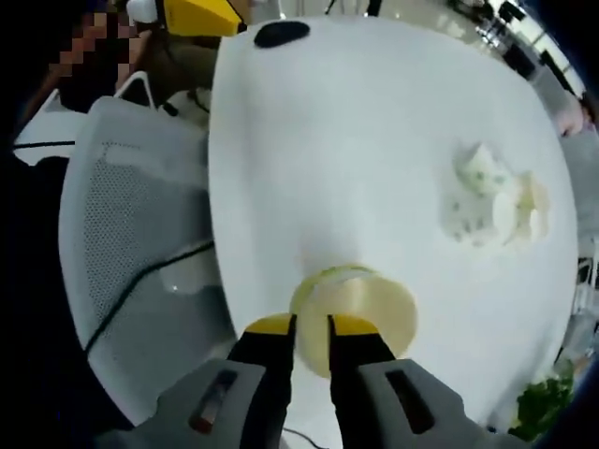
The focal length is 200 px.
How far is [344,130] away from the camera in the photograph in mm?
213

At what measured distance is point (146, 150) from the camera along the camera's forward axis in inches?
5.89

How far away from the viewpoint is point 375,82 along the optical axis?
0.218 metres

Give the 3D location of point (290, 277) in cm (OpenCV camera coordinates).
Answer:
(-1.9, 5.2, 20.2)

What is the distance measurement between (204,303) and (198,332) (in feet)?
0.130

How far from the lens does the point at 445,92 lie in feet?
0.710

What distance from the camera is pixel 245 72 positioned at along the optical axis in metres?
0.224

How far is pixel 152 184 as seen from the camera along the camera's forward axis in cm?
16.3

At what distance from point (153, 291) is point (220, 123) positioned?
8.68 inches

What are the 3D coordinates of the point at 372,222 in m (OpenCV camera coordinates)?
(0.068, -0.006, 0.205)

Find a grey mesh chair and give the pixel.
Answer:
[131,243]

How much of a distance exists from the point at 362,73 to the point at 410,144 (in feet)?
0.435

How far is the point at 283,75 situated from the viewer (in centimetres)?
22.1

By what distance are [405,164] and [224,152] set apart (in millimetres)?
219

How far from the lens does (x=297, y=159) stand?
0.692ft
